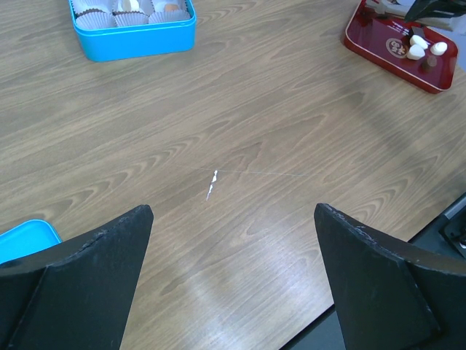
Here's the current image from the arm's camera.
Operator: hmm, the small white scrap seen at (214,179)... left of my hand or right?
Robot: left
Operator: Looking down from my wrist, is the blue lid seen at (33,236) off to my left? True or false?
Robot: True
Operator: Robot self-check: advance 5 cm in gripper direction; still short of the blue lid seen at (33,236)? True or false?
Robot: True
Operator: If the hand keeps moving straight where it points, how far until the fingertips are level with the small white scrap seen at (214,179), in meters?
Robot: 0.185 m in the pointing direction.
